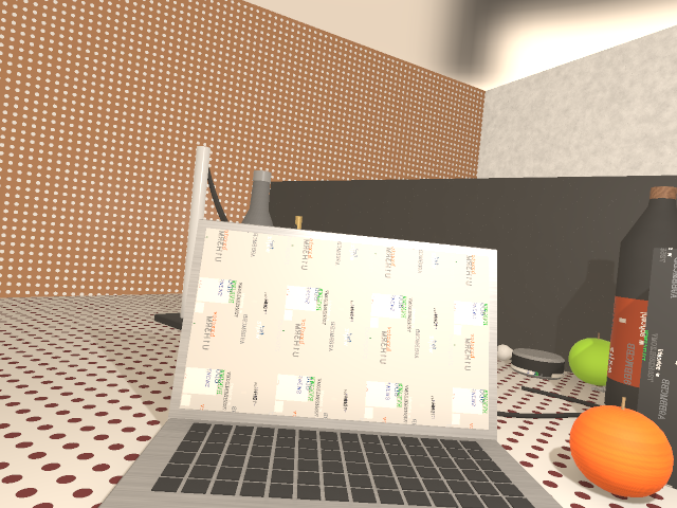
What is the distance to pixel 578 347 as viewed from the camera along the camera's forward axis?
2.429 ft

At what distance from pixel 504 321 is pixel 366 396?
843 mm

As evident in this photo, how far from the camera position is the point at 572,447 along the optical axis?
383 millimetres

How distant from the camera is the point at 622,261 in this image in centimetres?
62.0

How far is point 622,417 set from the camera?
0.365m

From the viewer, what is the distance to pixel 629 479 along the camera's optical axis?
0.345m

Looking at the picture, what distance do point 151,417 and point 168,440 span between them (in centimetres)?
8.4

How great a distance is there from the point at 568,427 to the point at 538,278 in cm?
65.8

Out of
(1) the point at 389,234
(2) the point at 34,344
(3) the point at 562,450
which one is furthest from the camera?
(1) the point at 389,234

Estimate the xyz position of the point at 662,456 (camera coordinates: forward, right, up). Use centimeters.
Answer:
(34.6, 25.3, -15.8)

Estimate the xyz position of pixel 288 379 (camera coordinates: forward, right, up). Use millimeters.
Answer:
(424, -48, -120)

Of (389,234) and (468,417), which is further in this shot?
(389,234)

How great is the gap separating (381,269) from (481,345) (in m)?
0.127

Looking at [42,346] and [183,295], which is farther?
[183,295]

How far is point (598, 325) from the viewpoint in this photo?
3.418 feet

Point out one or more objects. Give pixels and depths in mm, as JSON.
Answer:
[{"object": "can", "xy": [537, 364], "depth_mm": 743}, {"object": "laptop", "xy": [332, 379], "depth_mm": 428}]

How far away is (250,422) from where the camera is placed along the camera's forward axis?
1.354ft

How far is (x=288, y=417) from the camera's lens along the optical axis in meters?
0.417
